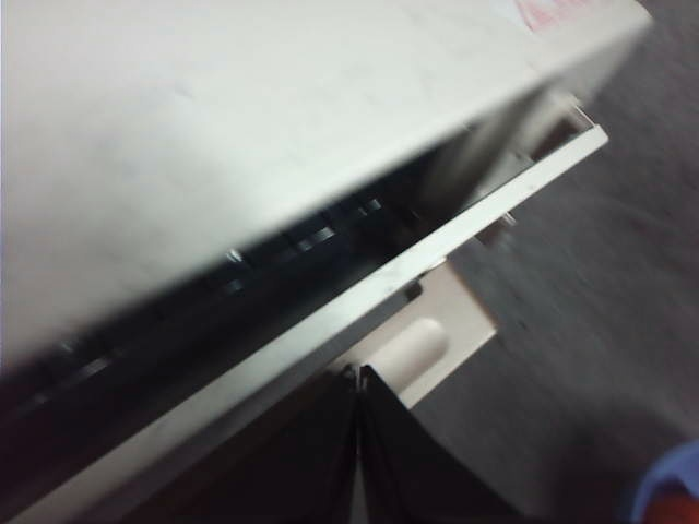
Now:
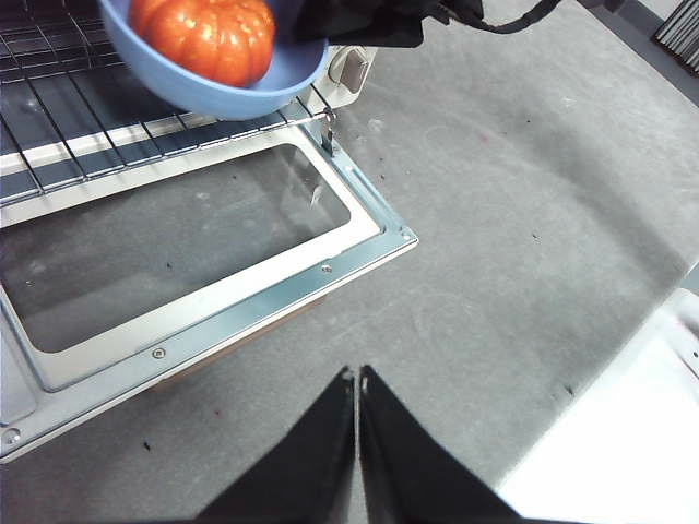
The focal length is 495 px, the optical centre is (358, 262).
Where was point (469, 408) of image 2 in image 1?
out of view
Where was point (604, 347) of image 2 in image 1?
out of view
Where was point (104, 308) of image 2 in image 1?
out of view
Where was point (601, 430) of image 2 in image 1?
out of view
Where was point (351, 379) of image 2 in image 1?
on the gripper
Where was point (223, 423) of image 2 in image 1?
out of view
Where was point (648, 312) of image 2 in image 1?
out of view
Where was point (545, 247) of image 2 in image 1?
out of view
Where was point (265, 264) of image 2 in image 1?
out of view
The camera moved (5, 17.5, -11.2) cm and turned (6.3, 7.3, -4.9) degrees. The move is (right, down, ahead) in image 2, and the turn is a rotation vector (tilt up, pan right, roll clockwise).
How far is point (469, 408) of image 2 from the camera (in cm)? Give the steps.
In image 1: out of view, so can't triangulate
Estimated depth ≈ 37.6 cm
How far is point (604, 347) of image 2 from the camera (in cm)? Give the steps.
In image 1: out of view, so can't triangulate
Estimated depth ≈ 45.6 cm
